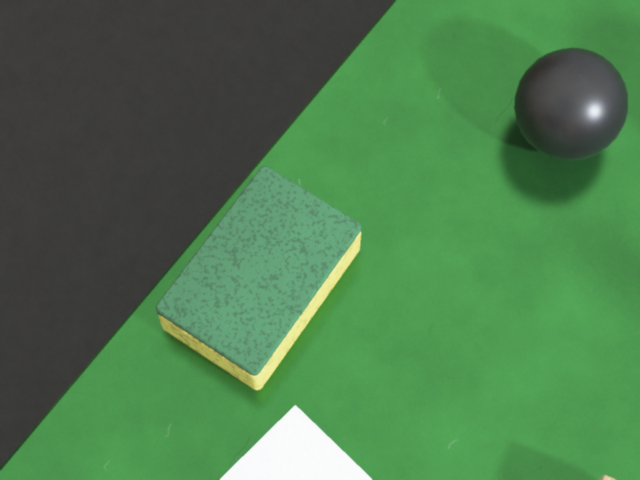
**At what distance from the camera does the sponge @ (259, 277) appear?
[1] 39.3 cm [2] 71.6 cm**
[2]

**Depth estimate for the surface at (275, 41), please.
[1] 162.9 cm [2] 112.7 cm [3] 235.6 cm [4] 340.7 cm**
[1]

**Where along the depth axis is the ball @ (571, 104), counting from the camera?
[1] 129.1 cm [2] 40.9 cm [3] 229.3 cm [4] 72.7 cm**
[4]

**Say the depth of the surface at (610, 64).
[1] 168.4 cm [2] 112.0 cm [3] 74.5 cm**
[3]

